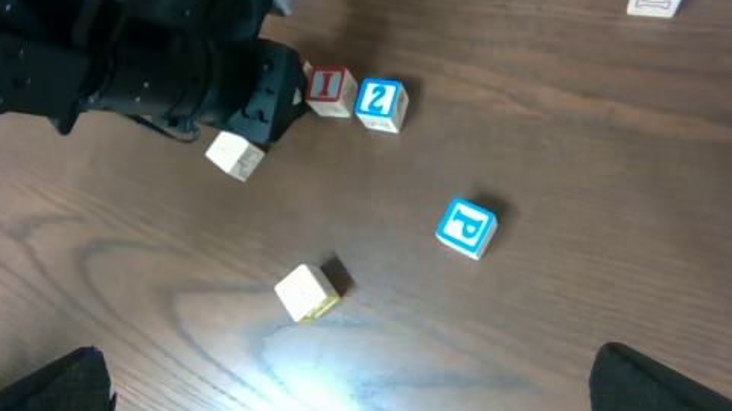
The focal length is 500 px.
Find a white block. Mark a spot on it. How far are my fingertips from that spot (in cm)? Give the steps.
Where the fingertips would meet: pixel (341, 384), depth ≈ 9.5 cm
White block: pixel (308, 294), depth ≈ 35.1 cm
Forward = object depth − fingertip depth = 35.1 − 9.5 = 25.6 cm
Right of the fingertips ≈ -2.4 cm
Down from the fingertips ≈ 3.0 cm
Total distance = √(forward² + right² + down²) = √(25.6² + (-2.4)² + 3.0²) = 25.9 cm
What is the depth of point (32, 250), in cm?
49.4
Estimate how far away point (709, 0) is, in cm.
33.2
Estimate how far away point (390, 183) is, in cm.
38.0
